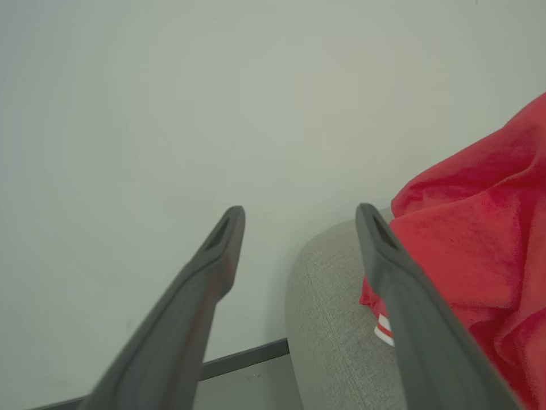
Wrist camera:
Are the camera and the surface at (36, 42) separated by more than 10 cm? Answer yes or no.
yes
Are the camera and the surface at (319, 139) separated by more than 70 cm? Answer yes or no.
no
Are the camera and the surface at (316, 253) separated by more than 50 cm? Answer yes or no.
no
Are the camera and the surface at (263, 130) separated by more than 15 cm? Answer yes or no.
yes
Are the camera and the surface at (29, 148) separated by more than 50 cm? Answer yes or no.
no
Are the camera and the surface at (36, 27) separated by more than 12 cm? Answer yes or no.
yes
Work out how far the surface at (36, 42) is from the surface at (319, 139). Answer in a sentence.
The real-world distance between the surface at (36, 42) and the surface at (319, 139) is approximately 32.9 cm.
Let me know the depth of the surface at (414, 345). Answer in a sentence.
The camera is separated from the surface at (414, 345) by 6.1 cm.
